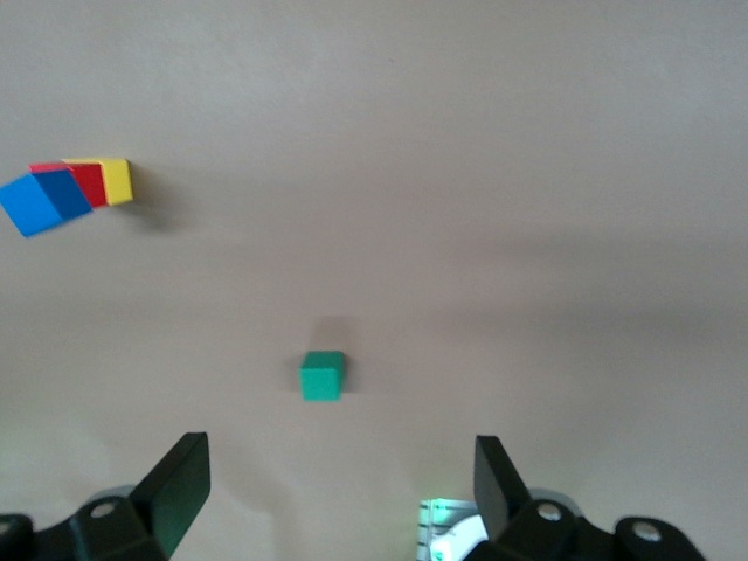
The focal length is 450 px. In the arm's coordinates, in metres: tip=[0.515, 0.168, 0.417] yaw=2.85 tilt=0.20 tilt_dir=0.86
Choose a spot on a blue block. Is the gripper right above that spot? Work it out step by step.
Blue block: at (40, 201)
Going straight down, the gripper lands at: (392, 229)
Error right in the picture ≈ -0.337 m
Error up in the picture ≈ 0.053 m
Picture right, in the arm's axes = (cos(yaw), sin(yaw)) = (cos(2.85), sin(2.85)) = (-0.958, 0.287)
Picture up, in the arm's axes = (-sin(yaw), cos(yaw)) = (-0.287, -0.958)
Move = error right · picture right + error up · picture up = -0.337 · (-0.958, 0.287) + 0.053 · (-0.287, -0.958) = (0.308, -0.147) m
New position = tip + move = (0.515, 0.168) + (0.308, -0.147) = (0.823, 0.021) m
Length of the move = √(0.308² + (-0.147)²) = 0.341 m
Lined up (within 0.02 m)? 0.341 ≥ 0.02, so no
